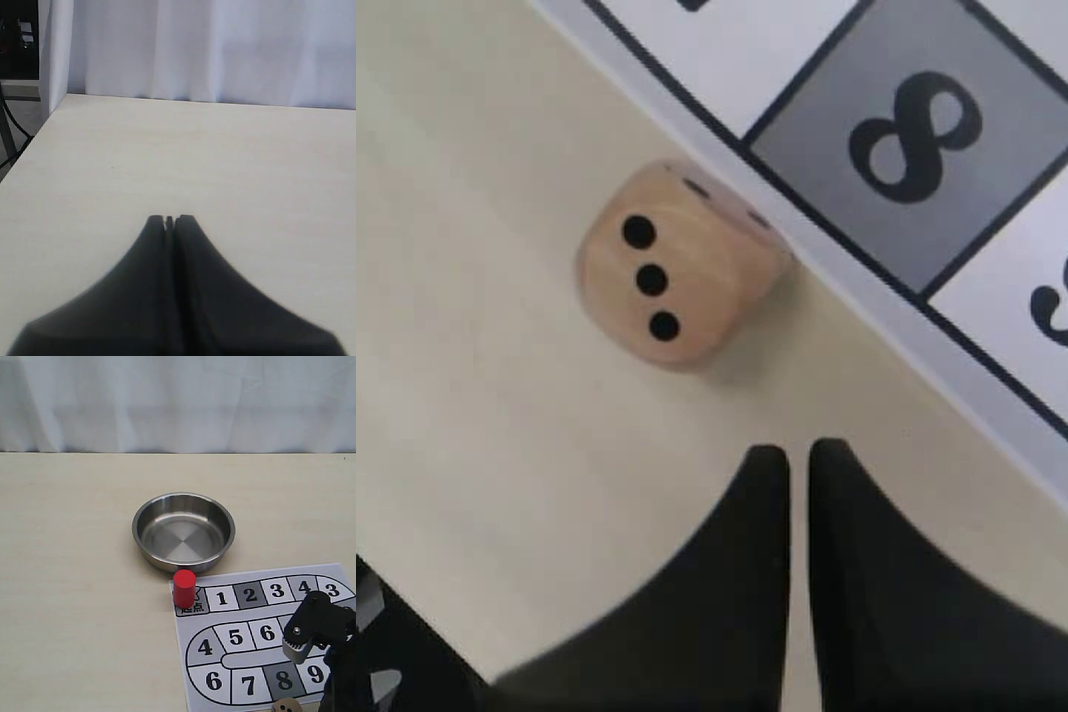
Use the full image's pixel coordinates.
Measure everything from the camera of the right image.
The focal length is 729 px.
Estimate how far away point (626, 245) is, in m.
0.122
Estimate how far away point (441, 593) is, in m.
0.175
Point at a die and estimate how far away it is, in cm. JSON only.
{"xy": [683, 266], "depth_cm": 12.1}
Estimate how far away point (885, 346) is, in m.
0.149
